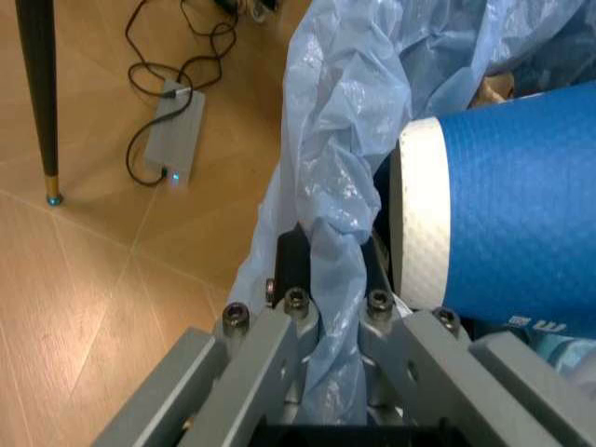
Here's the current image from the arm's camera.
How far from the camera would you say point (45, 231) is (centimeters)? 76.5 cm
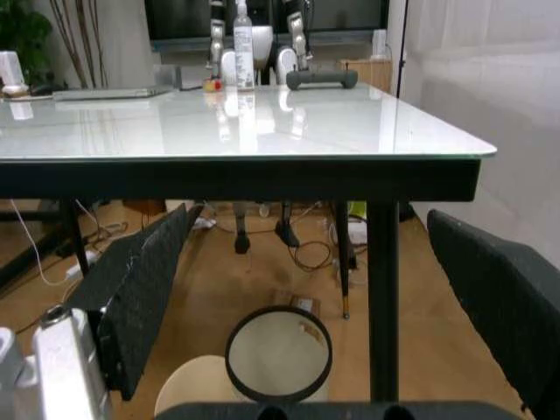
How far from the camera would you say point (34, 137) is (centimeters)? 43.7 cm
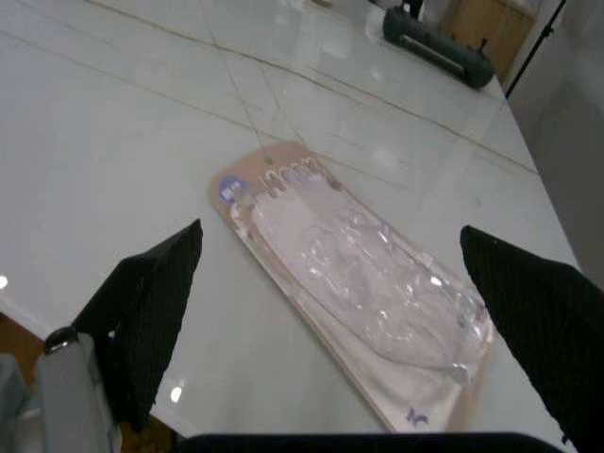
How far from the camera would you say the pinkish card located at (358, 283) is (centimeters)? 20.0 cm
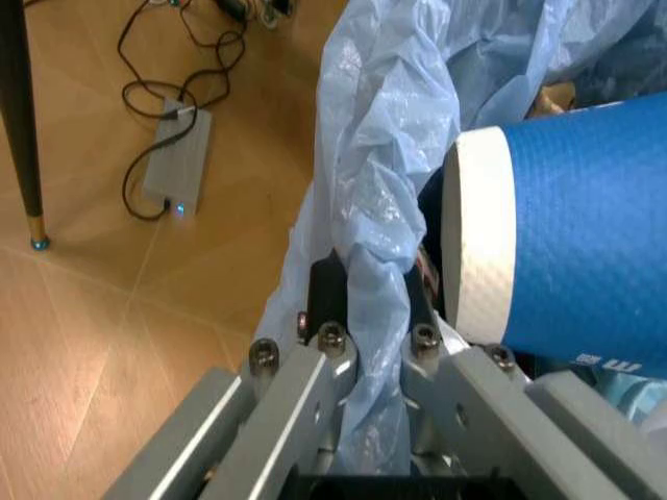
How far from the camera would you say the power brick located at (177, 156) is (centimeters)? 94.9 cm
